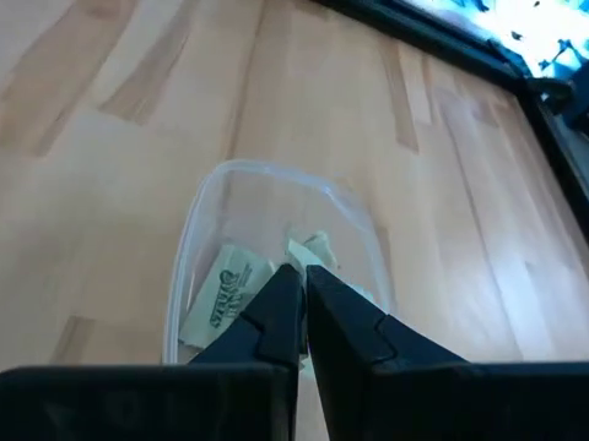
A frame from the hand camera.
How far apart are the surface at (101, 98) and the surface at (561, 32) in real space, point to point? Give it in centimeters. As the crow flies, the surface at (101, 98) to the surface at (561, 32) is 418.9 cm.
please estimate depth for the surface at (394, 230)
Give it in centimeters. The depth at the surface at (394, 230) is 28.7 cm.
Camera-wise, the surface at (101, 98) or the surface at (561, 32), which is closer? The surface at (101, 98) and the surface at (561, 32) differ in depth, and the closer of them is the surface at (101, 98).
Which of these two is further from the camera: the surface at (239, 20), the surface at (100, 322)? Between the surface at (100, 322) and the surface at (239, 20), the one that lies farther from the camera is the surface at (239, 20).
Is the surface at (252, 80) located more distant from the camera compared to the surface at (498, 115)? Write 1 for yes and 0 for no. 0
How far from the surface at (394, 230) is the surface at (252, 80)? Give it in centimeters. The distance separating the surface at (252, 80) and the surface at (394, 230) is roughly 16.2 cm.
